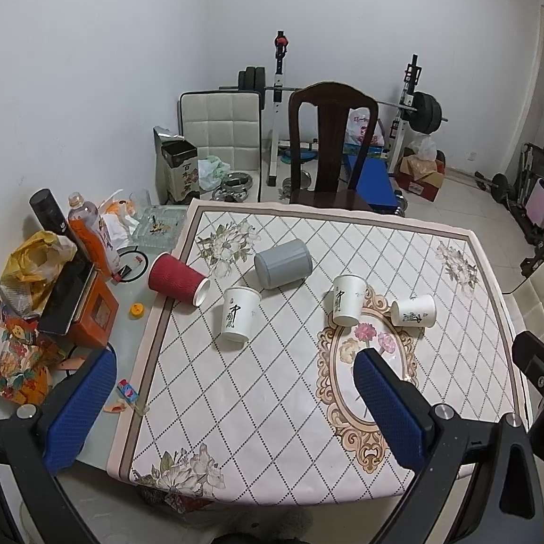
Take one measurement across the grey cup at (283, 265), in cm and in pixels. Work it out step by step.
True size ≈ 8.4 cm
Opposite edges: (277, 245), (289, 283)
Size in the image = √((289 − 277)² + (283 − 245)²) = 40 px
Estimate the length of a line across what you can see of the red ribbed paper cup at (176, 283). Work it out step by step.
True size ≈ 7.7 cm
Opposite edges: (170, 298), (186, 264)
Size in the image = √((186 − 170)² + (298 − 264)²) = 38 px
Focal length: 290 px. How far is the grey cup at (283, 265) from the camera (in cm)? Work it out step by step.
Distance from the camera = focal length × true size / size in the image = 290 × 8.4 / 40 = 60.9 cm
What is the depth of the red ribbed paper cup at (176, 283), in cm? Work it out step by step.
Distance from the camera = focal length × true size / size in the image = 290 × 7.7 / 38 = 58.8 cm
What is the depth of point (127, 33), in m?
0.709
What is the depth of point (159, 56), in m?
0.985
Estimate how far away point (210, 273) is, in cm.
66.1
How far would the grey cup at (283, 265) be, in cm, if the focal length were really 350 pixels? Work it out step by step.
Distance from the camera = focal length × true size / size in the image = 350 × 8.4 / 40 = 73.5 cm
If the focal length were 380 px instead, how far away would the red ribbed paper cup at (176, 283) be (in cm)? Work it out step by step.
Distance from the camera = focal length × true size / size in the image = 380 × 7.7 / 38 = 77.0 cm
